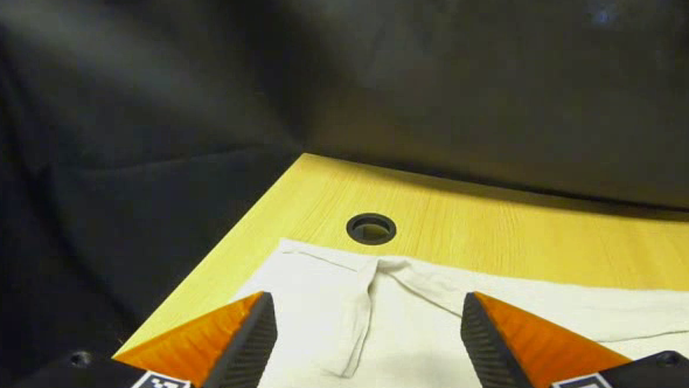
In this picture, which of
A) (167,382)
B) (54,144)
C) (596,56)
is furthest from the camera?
(54,144)

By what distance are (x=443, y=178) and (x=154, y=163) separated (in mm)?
403

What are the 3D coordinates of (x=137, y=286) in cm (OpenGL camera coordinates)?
(-37.8, -20.5, -59.3)

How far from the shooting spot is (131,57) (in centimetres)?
38.8

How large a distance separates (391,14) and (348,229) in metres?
0.263

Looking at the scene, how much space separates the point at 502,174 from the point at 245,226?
0.313 meters

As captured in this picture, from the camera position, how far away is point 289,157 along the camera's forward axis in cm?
53.0

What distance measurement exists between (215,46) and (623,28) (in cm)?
45.0

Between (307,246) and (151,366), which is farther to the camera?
(307,246)

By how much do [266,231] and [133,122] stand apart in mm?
250

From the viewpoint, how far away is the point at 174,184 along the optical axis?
1.662 feet

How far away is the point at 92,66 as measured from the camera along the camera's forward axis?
0.379 meters

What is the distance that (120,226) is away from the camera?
0.522 metres

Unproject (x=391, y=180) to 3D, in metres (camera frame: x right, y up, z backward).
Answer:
(0.063, 0.020, -0.497)

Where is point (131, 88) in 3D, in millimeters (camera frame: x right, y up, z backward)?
(-281, 143, -411)

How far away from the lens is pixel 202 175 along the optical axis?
512 millimetres

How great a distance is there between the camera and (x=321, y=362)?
0.266m

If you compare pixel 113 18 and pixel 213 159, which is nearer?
pixel 113 18

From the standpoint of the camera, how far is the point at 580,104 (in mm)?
322

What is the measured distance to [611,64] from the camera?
277 mm

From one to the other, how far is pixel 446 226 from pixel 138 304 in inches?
23.18

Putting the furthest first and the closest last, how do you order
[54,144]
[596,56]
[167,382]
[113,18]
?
[54,144]
[113,18]
[596,56]
[167,382]

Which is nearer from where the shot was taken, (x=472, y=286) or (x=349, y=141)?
(x=472, y=286)
